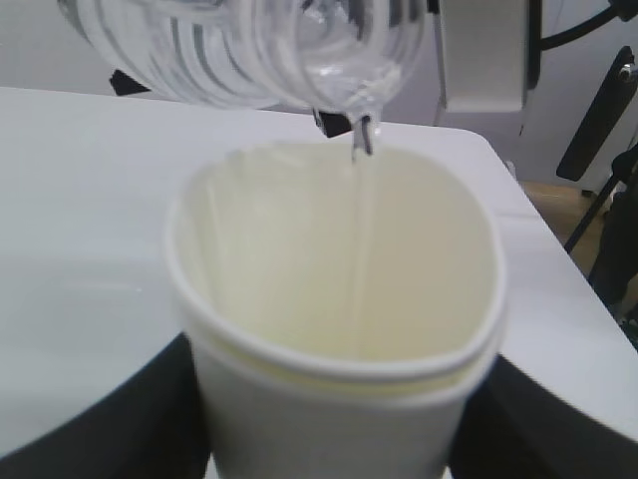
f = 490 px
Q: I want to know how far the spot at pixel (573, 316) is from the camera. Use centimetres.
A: 29.7 cm
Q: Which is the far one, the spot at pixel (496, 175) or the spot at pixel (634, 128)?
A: the spot at pixel (634, 128)
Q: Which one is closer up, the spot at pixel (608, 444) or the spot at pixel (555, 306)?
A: the spot at pixel (608, 444)
